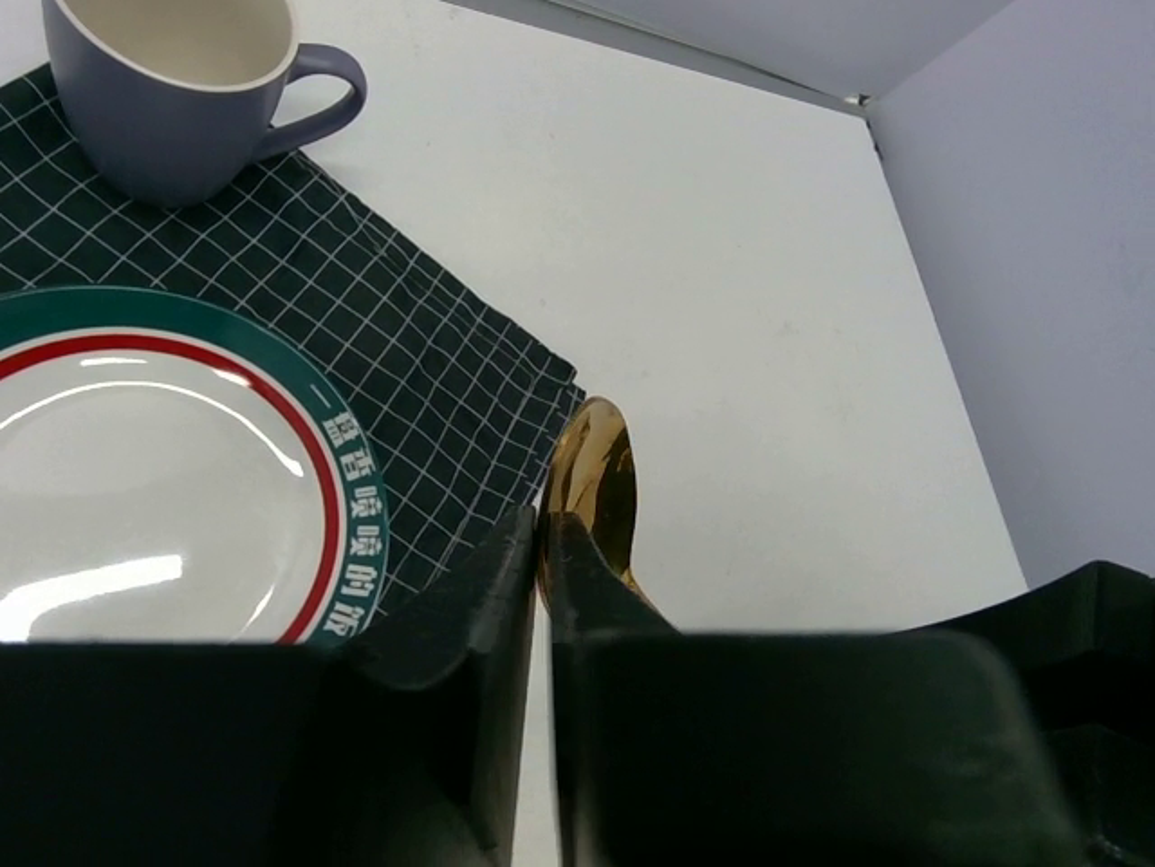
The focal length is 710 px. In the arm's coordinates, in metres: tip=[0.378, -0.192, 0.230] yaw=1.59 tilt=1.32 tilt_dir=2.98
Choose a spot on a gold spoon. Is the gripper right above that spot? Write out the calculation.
Gold spoon: pixel (591, 483)
Spot straight below the gripper: (544, 524)
Offset right in the picture ≈ 0.010 m
Offset up in the picture ≈ 0.010 m
Picture right, in the arm's axes = (cos(yaw), sin(yaw)) = (cos(1.59), sin(1.59)) = (-0.019, 1.000)
Picture up, in the arm's axes = (-sin(yaw), cos(yaw)) = (-1.000, -0.019)
Move = offset right × picture right + offset up × picture up = 0.010 × (-0.019, 1.000) + 0.010 × (-1.000, -0.019) = (-0.010, 0.010) m
New position = tip + move = (0.378, -0.192) + (-0.010, 0.010) = (0.368, -0.182) m
Distance to move = √((-0.010)² + 0.010²) = 0.014 m
Lined up (within 0.02 m)? 0.014 < 0.02, so yes
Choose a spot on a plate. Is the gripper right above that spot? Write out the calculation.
Plate: pixel (194, 492)
Spot straight below the gripper: (544, 524)
Offset right in the picture ≈ -0.051 m
Offset up in the picture ≈ 0.051 m
Picture right, in the arm's axes = (cos(yaw), sin(yaw)) = (cos(1.59), sin(1.59)) = (-0.019, 1.000)
Picture up, in the arm's axes = (-sin(yaw), cos(yaw)) = (-1.000, -0.019)
Move = offset right × picture right + offset up × picture up = -0.051 × (-0.019, 1.000) + 0.051 × (-1.000, -0.019) = (-0.050, -0.052) m
New position = tip + move = (0.378, -0.192) + (-0.050, -0.052) = (0.328, -0.244) m
Distance to move = √((-0.050)² + (-0.052)²) = 0.072 m
Lined up (within 0.02 m)? 0.072 ≥ 0.02, so no
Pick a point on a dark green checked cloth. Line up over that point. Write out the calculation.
Dark green checked cloth: pixel (462, 401)
Spot straight below the gripper: (544, 524)
Offset right in the picture ≈ 0.068 m, after correcting for the viewing angle (in raw pixels, the point is left of the landing spot)
Offset up in the picture ≈ 0.124 m
Picture right, in the arm's axes = (cos(yaw), sin(yaw)) = (cos(1.59), sin(1.59)) = (-0.019, 1.000)
Picture up, in the arm's axes = (-sin(yaw), cos(yaw)) = (-1.000, -0.019)
Move = offset right × picture right + offset up × picture up = 0.068 × (-0.019, 1.000) + 0.124 × (-1.000, -0.019) = (-0.125, 0.066) m
New position = tip + move = (0.378, -0.192) + (-0.125, 0.066) = (0.253, -0.126) m
Distance to move = √((-0.125)² + 0.066²) = 0.141 m
Already lined up (within 0.02 m)? 0.141 ≥ 0.02, so no
